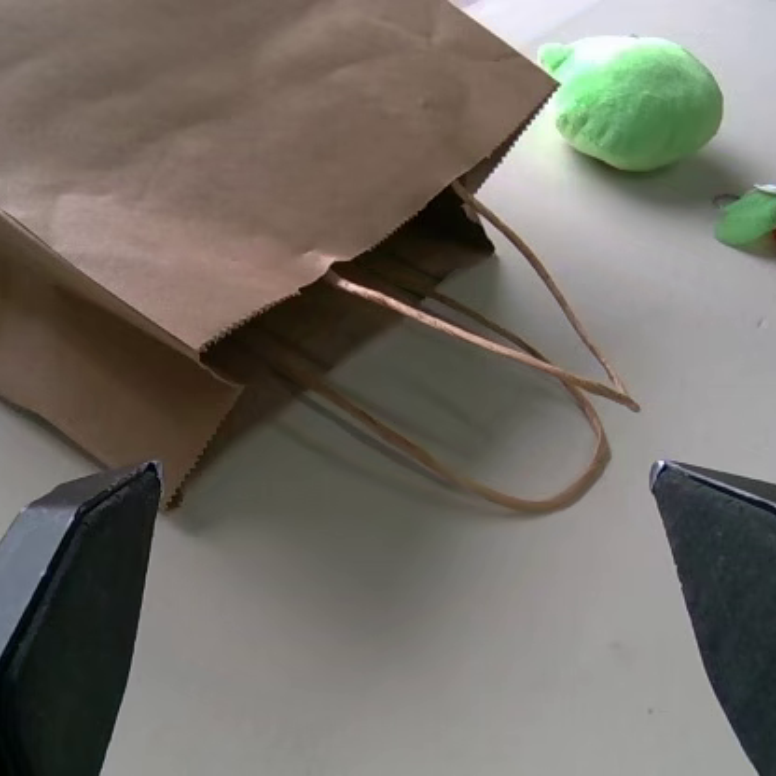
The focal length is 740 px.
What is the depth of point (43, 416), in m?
0.23
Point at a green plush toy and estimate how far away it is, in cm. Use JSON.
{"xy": [638, 103], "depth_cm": 35.1}
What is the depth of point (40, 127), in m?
0.20
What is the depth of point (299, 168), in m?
0.23
